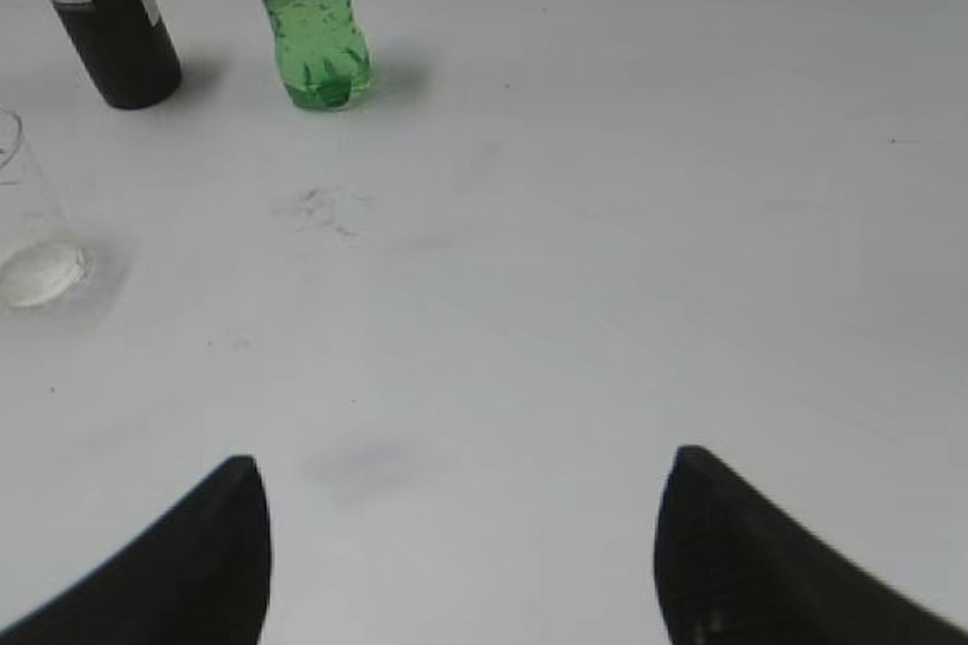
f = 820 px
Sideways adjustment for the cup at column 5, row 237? Something like 23.0 centimetres to the left.
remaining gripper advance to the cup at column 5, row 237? Roughly 31.6 centimetres.
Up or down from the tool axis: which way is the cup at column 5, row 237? It's down in the gripper's frame.
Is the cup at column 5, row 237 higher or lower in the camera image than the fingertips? In the camera image, the cup at column 5, row 237 appears higher than the fingertips.
